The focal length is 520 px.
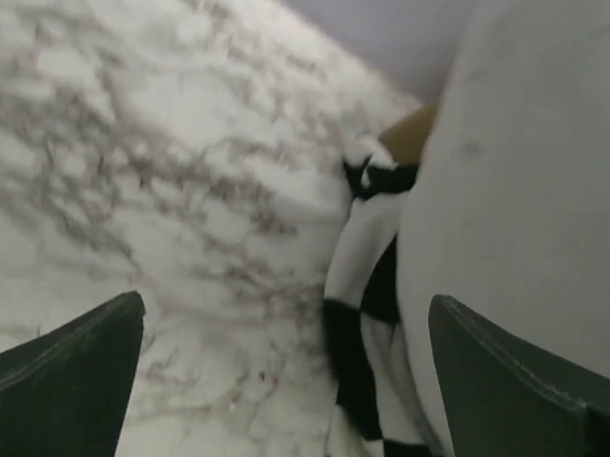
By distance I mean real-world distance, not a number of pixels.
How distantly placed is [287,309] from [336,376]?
0.098 m

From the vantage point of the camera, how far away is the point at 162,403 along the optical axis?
445mm

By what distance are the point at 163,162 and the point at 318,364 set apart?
0.892ft

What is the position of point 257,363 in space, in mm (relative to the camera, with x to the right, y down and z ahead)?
(-47, 136, 520)

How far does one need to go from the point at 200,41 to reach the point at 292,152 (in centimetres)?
16.6

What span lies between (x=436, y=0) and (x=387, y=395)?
1.740 ft

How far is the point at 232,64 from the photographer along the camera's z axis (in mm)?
622

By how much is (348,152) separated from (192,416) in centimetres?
40.0

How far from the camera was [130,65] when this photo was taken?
0.527 m

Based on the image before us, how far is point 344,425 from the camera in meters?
0.565

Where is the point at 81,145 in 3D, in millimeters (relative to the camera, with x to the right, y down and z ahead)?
(-201, -75, 468)

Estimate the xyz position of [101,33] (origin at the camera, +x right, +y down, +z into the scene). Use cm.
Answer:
(-20.1, -19.2, 51.5)

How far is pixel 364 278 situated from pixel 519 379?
50.8 cm

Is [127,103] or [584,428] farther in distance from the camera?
[127,103]

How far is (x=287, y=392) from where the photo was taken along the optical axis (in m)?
0.532

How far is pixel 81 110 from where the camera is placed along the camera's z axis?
18.77 inches

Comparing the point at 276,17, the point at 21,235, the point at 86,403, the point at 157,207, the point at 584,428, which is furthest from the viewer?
the point at 276,17

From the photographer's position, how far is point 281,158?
62.9 centimetres

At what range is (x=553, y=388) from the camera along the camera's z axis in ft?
0.258

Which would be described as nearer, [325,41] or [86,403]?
[86,403]

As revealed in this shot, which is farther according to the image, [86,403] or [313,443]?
[313,443]

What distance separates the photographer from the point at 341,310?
1.945 ft

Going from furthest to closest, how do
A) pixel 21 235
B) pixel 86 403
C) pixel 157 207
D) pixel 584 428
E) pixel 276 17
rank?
pixel 276 17, pixel 157 207, pixel 21 235, pixel 86 403, pixel 584 428
